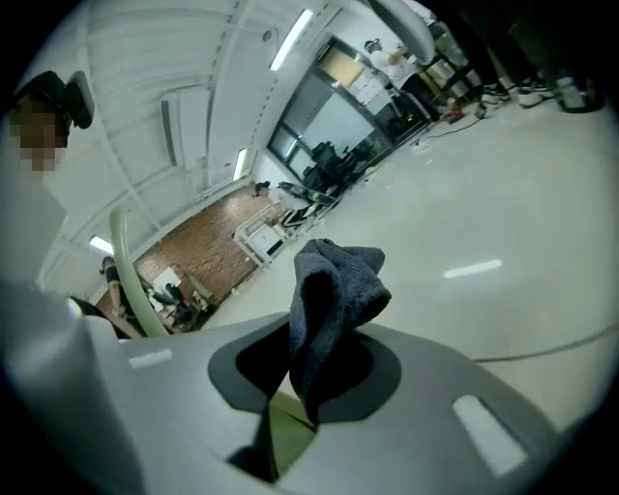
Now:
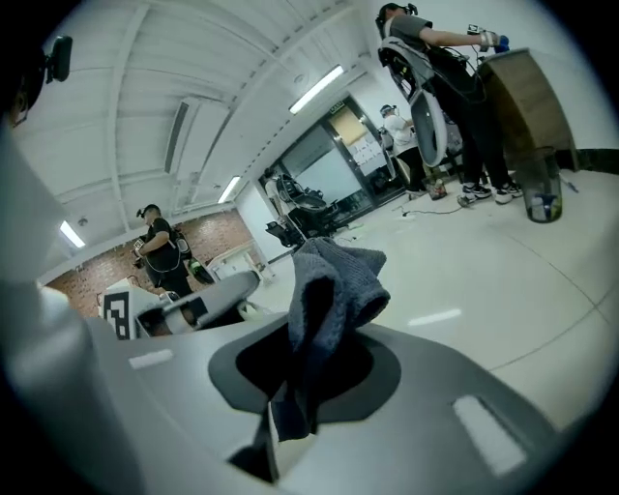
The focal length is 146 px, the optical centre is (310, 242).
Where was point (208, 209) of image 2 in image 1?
[227, 188]
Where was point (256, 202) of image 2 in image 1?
[271, 170]
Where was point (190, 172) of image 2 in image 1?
[196, 159]
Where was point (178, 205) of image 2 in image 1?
[197, 192]
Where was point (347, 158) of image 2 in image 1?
[350, 100]
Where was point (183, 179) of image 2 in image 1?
[192, 167]
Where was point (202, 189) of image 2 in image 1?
[214, 172]
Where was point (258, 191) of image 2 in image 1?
[270, 159]
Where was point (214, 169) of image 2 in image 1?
[219, 150]
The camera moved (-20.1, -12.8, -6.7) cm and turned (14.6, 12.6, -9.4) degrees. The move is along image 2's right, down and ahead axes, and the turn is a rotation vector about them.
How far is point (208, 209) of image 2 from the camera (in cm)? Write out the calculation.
Match in image 1: (227, 188)
Lens distortion: too large to triangulate
Depth by eye ≈ 405.5 cm
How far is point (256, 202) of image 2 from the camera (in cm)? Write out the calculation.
Match in image 1: (271, 170)
Lens distortion: small
Without the rotation = (271, 170) rotated by (-14.6, -12.6, 9.4) degrees = (249, 201)
Disparity in x = 249 - 256 = -7 px, too small to triangulate
Depth by eye ≈ 440.0 cm
